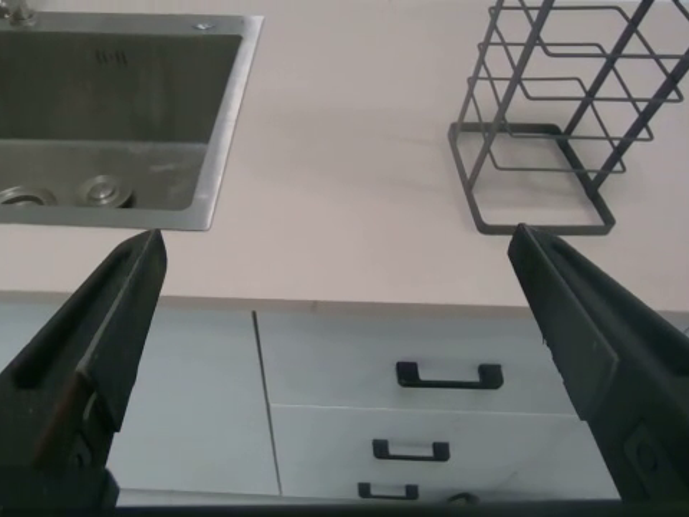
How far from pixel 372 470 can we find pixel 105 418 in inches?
29.77

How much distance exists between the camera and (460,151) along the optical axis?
0.49m

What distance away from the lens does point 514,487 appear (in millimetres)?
853

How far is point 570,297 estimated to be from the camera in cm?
10.4

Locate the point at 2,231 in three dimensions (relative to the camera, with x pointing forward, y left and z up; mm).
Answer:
(376, 296, 23)

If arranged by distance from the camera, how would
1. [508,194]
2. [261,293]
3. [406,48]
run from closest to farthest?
[261,293]
[508,194]
[406,48]

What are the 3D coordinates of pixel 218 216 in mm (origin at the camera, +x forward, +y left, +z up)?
(405, 112, 37)

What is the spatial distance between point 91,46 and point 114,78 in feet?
0.17

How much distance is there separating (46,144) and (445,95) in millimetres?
651

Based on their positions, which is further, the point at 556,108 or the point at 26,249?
the point at 556,108

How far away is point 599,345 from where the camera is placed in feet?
0.31

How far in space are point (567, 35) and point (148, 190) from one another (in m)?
0.67

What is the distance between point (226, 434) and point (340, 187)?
416mm

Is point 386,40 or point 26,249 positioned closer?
point 26,249

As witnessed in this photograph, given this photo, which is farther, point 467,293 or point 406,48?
point 406,48

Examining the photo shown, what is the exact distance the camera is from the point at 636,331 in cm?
9.3

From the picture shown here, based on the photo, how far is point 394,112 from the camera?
0.53m

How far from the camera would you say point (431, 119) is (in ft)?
1.73

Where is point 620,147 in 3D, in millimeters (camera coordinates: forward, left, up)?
(421, -237, 96)

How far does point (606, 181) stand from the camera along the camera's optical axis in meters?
0.48

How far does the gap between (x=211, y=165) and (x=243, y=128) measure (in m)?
0.07

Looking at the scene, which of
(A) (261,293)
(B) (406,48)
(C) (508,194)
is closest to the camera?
(A) (261,293)

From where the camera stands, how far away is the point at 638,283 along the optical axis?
40.0cm
